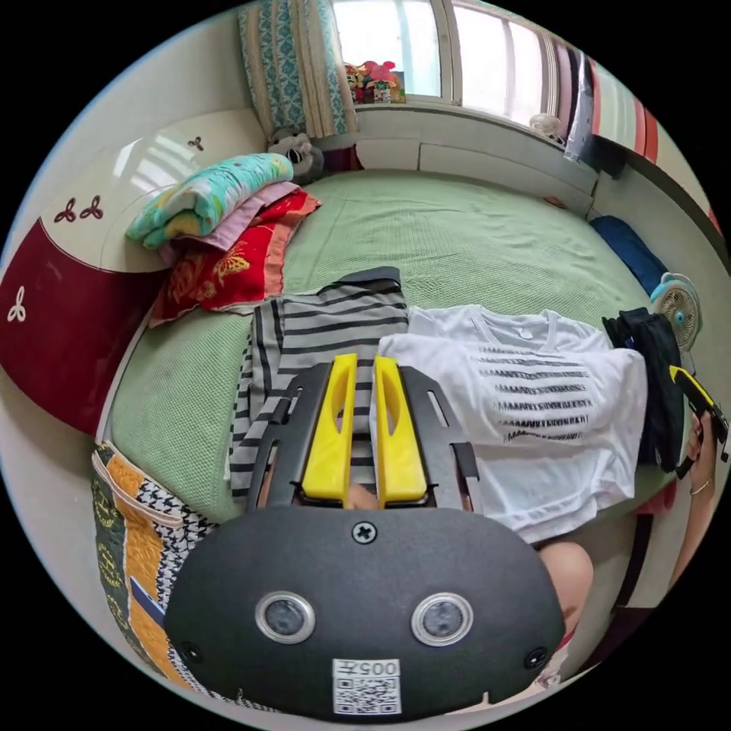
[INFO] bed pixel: (457, 237)
